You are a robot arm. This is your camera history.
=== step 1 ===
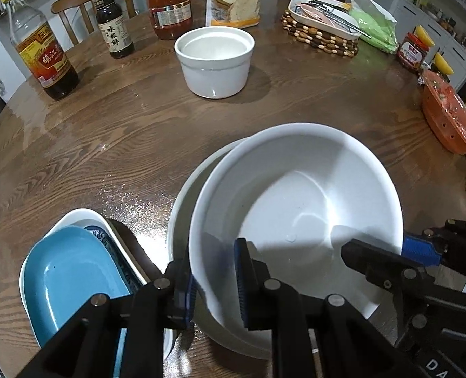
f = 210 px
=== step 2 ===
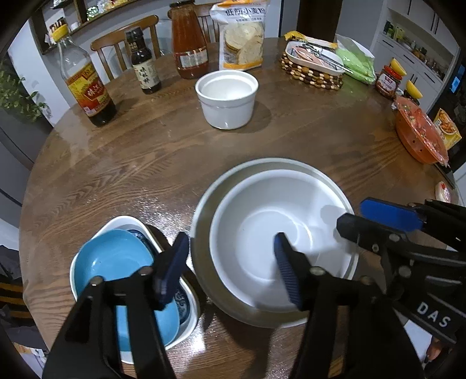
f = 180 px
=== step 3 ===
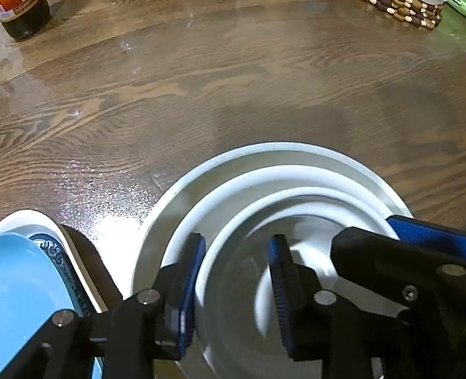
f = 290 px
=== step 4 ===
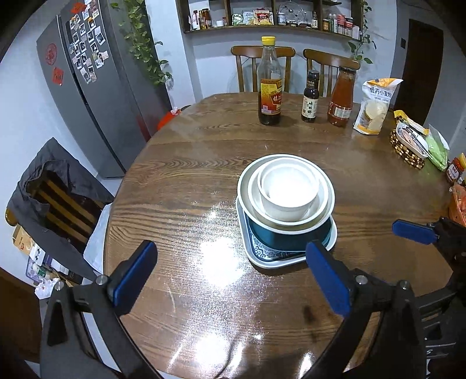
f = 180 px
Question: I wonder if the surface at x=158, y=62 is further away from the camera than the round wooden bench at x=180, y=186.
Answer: yes

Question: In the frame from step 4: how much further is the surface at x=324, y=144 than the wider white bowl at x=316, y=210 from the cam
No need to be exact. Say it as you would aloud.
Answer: eighteen centimetres

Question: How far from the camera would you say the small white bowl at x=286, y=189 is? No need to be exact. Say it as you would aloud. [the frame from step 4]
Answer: twenty-three centimetres

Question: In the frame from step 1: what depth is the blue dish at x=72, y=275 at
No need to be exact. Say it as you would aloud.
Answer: thirteen centimetres

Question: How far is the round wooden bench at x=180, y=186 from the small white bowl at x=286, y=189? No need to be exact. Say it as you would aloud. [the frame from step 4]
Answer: twenty-one centimetres

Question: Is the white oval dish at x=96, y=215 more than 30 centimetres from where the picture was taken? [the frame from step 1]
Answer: no

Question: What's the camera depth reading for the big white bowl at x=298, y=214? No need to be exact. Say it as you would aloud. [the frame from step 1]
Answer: thirteen centimetres

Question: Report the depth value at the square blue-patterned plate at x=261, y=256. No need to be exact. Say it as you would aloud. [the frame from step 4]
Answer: twenty-four centimetres

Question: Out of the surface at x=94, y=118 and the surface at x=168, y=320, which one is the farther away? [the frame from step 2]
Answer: the surface at x=94, y=118

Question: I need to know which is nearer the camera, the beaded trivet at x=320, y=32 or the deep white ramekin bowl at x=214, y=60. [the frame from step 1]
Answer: the deep white ramekin bowl

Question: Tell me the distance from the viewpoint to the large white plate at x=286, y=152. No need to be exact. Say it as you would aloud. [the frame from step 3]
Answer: thirteen centimetres

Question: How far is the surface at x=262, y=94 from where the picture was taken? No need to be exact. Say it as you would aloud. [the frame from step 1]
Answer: twenty-three centimetres

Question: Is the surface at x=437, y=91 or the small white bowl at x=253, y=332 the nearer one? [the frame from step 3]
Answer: the small white bowl at x=253, y=332

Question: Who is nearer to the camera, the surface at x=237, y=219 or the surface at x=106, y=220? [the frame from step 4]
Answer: the surface at x=237, y=219

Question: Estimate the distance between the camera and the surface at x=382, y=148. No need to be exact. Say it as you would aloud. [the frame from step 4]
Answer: thirty-eight centimetres

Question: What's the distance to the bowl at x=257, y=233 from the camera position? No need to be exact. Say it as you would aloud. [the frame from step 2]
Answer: seventeen centimetres

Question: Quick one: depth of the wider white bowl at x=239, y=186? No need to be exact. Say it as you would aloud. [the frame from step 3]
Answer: twelve centimetres

